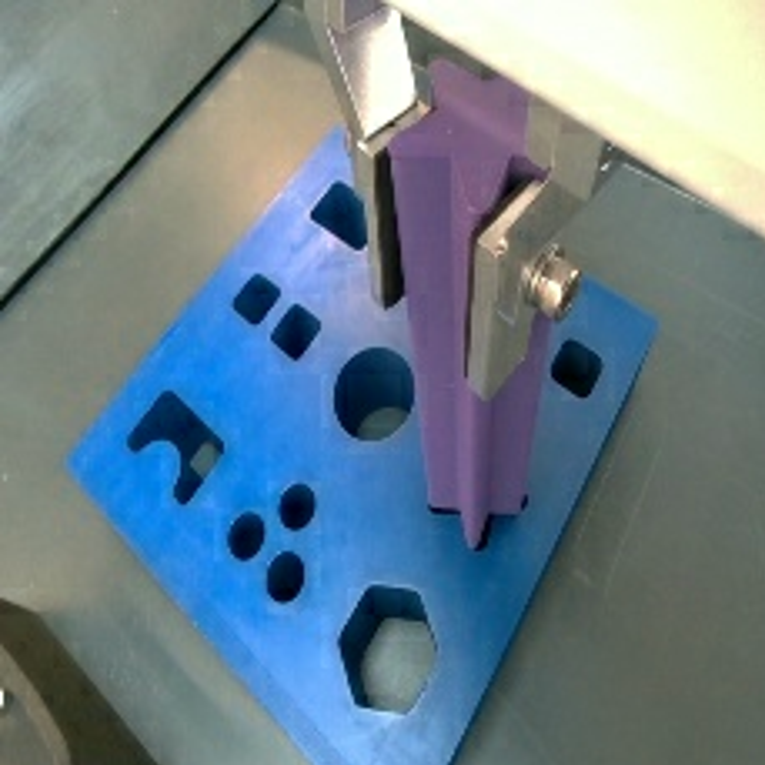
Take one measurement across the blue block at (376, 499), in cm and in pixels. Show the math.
Physical size ≈ 22.7 cm
Opposite edges: (144, 365), (532, 589)
Size in the image = √((532 - 144)² + (589 - 365)²) = 448 px
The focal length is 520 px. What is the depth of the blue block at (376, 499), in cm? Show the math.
Depth = focal length · physical size / size in the image = 520 · 22.7 / 448 = 26.3 cm
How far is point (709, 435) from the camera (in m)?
0.300
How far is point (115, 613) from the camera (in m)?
0.293
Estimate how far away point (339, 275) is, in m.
0.303
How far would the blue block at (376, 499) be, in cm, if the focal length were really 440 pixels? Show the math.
Depth = focal length · physical size / size in the image = 440 · 22.7 / 448 = 22.3 cm
